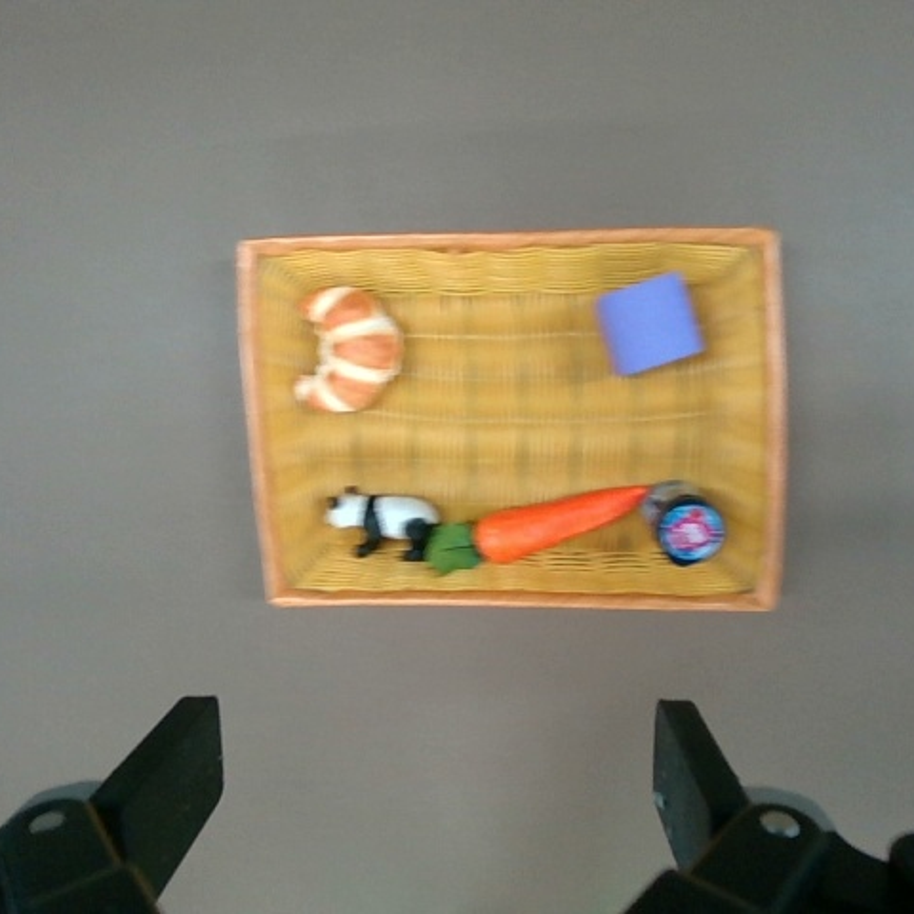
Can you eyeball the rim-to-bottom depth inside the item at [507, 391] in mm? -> About 64 mm
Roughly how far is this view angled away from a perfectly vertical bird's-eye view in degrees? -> About 9 deg
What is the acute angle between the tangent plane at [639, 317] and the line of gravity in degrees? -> About 82 deg
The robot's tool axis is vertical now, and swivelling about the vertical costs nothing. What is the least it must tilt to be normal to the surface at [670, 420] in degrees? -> About 1 deg
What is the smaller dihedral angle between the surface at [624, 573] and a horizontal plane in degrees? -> About 65 deg
